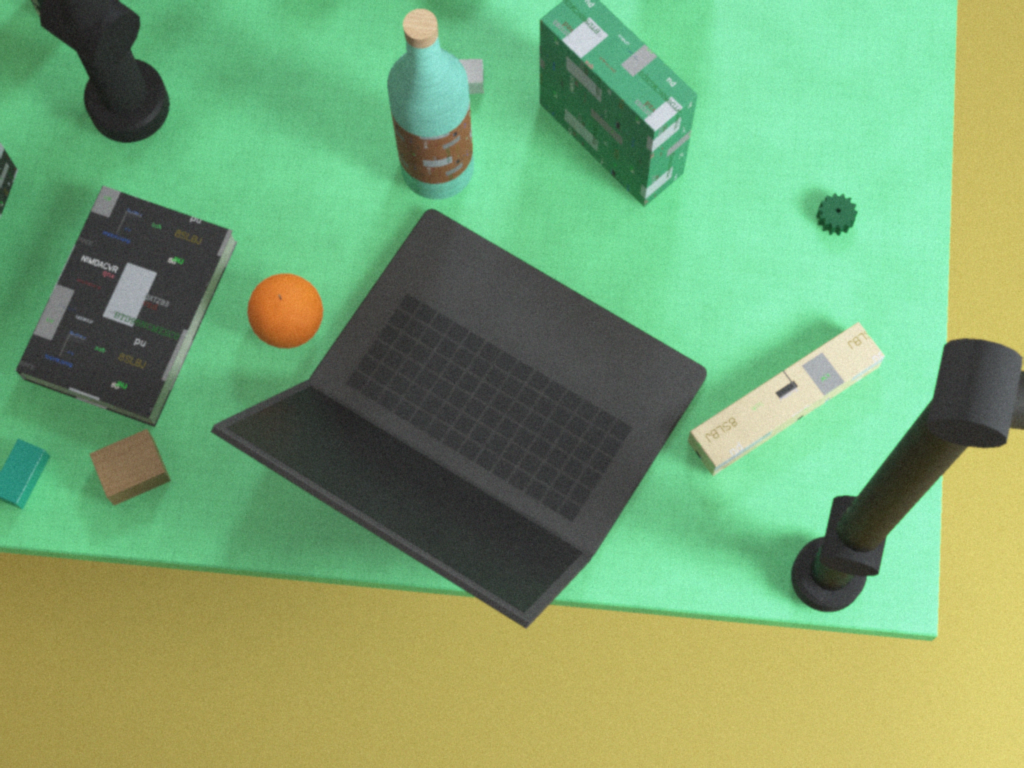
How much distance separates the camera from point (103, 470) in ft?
5.971

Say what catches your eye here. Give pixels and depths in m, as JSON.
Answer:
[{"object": "box", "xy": [785, 398], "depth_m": 1.831}, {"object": "laptop", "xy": [477, 418], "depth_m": 1.853}]

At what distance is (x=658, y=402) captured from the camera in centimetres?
185.6

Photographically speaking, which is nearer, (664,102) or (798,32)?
(664,102)

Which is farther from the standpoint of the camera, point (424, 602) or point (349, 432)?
point (424, 602)

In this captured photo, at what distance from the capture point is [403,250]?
1.908m

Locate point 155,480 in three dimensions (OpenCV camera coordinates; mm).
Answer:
(-344, 93, 1829)

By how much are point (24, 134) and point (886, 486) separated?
1009mm

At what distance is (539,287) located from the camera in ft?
6.215

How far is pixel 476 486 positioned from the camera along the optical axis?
1826 millimetres

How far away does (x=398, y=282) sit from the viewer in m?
1.898

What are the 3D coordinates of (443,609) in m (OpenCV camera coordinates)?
(-0.097, 0.321, 2.691)

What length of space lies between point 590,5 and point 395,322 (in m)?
0.364

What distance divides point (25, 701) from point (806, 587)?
1.329m

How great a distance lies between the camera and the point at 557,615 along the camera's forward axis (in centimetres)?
268.6

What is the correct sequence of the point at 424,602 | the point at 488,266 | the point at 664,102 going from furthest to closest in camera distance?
the point at 424,602 > the point at 488,266 > the point at 664,102

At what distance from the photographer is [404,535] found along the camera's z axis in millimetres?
1657

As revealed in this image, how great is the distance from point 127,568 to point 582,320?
1.089 metres
